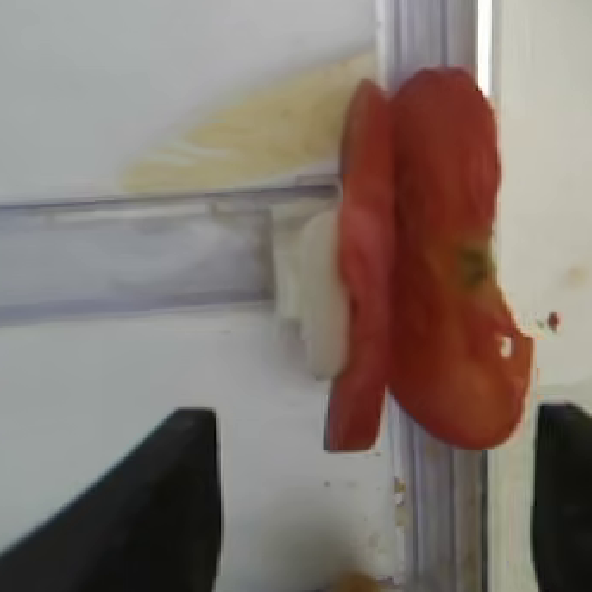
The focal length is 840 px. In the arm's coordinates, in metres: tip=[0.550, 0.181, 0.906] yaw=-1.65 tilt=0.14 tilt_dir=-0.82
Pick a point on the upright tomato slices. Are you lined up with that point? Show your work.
Upright tomato slices: pixel (427, 311)
Spot straight below the gripper: (342, 308)
Offset right in the image: about 0.020 m
Offset up in the image: about -0.002 m
Image right, in the arm's axes = (cos(yaw), sin(yaw)) = (cos(-1.65), sin(-1.65)) = (-0.079, -0.997)
Image up, in the arm's axes = (-sin(yaw), cos(yaw)) = (0.997, -0.079)
Move = offset right * image right + offset up * image up = 0.020 * (-0.079, -0.997) + (-0.002) * (0.997, -0.079) = (-0.004, -0.020) m
Target = tip + move = (0.550, 0.181) + (-0.004, -0.020) = (0.546, 0.161) m
Distance to move = sqrt((-0.004)^2 + (-0.020)^2) = 0.02040 m
Lined up (within 0.02 m)? 0.02040 >= 0.02, so no
